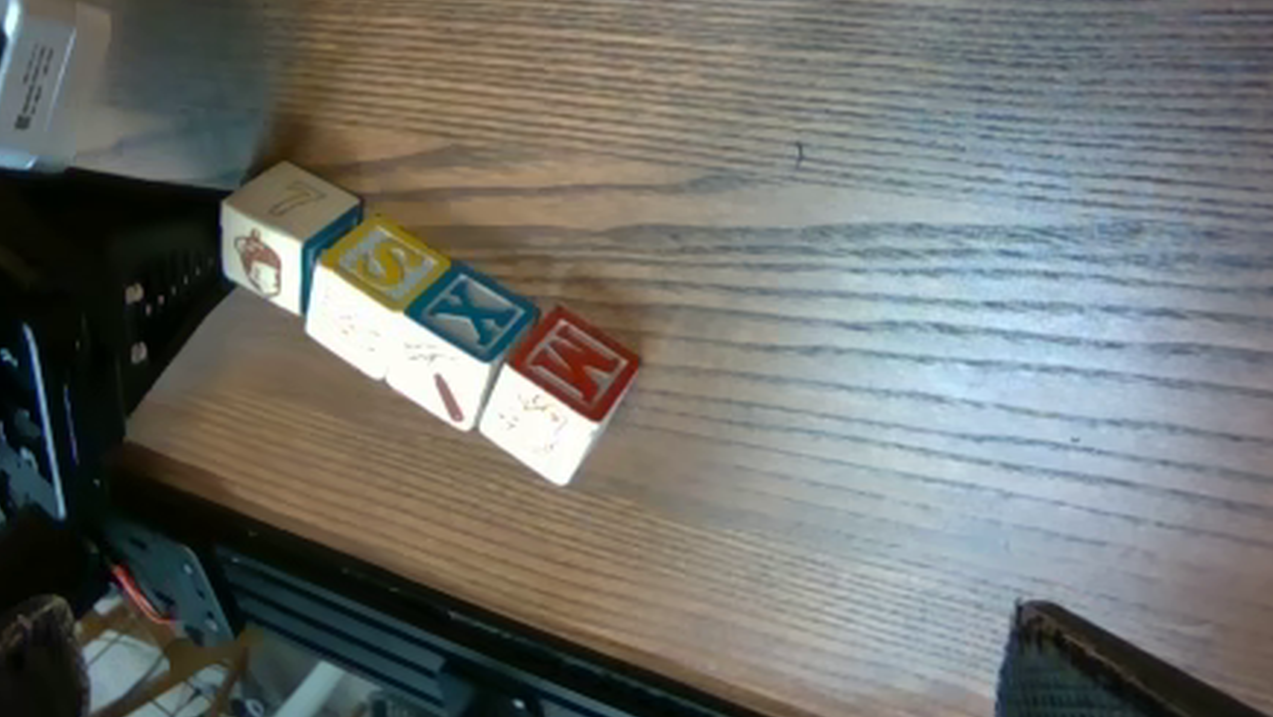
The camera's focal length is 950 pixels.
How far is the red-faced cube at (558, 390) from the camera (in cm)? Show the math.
Actual span ~ 4.2 cm
Opposite edges: (516, 455), (598, 330)
Span in pixels = sqrt((598 - 516)**2 + (455 - 330)**2) = 149 px
Depth = focal length * actual span / span in pixels = 950 * 4.2 / 149 = 26.8 cm
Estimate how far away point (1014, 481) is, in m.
0.227
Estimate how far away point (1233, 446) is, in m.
0.196
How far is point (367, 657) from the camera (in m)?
0.415
